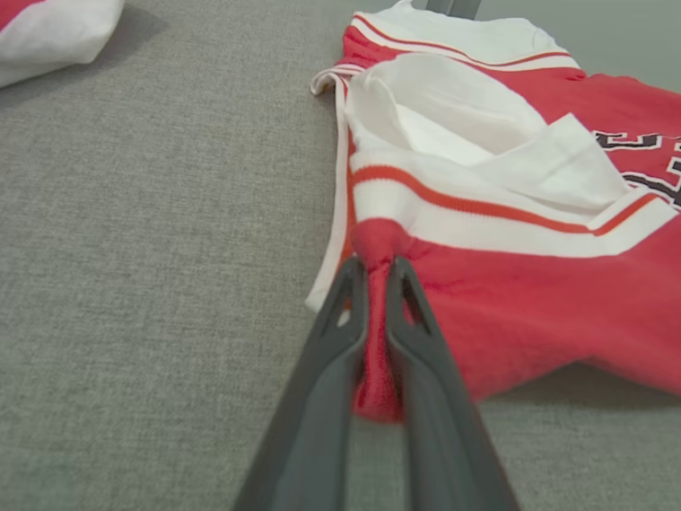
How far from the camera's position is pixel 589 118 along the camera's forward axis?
0.239 metres

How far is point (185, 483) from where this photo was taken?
0.110 m

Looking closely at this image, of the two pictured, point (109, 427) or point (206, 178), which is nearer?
point (109, 427)

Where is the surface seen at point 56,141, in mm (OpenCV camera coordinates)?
(-108, -44, 169)

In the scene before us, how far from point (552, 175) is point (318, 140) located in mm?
99

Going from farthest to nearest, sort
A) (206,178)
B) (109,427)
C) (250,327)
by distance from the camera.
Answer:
1. (206,178)
2. (250,327)
3. (109,427)

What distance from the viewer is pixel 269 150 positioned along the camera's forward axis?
18.4 centimetres

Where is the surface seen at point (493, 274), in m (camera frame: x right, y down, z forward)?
(0.050, 0.006, 0.139)

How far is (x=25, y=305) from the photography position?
128 mm

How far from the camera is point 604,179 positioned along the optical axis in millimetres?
176

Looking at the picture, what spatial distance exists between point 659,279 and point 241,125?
6.91 inches

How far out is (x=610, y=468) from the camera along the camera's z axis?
12.8 cm

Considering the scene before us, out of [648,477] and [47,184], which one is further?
[47,184]

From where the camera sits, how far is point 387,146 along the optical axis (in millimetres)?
160

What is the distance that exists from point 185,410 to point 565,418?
0.376 feet

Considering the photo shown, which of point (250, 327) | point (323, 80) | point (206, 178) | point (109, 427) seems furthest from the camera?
point (323, 80)

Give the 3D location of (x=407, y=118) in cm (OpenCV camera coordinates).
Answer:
(2.8, -5.6, 17.6)

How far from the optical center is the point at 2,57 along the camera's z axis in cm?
16.5

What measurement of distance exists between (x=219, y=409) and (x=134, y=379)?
25 mm

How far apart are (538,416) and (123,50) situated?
24.0cm

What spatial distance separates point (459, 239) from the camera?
142 mm

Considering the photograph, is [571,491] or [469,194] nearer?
[571,491]

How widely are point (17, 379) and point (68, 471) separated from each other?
0.029 meters
